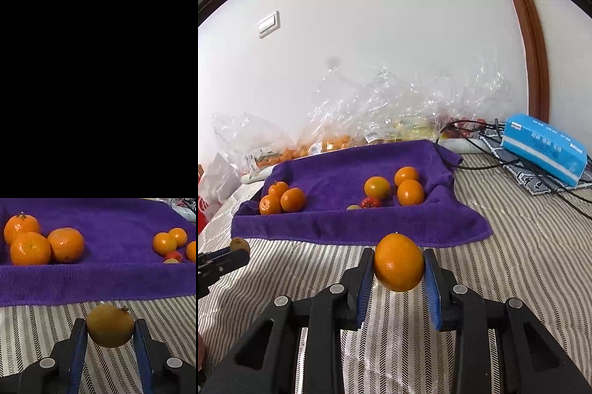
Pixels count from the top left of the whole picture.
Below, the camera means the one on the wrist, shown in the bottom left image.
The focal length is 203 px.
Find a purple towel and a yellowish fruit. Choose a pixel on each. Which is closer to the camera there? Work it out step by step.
Purple towel: at (113, 229), depth ≈ 30.8 cm
Yellowish fruit: at (110, 329), depth ≈ 11.0 cm
Comparison: 11.0 < 30.8
Closer: yellowish fruit
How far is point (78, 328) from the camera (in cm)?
10.7
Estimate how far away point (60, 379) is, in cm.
7.3
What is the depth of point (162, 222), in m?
0.365
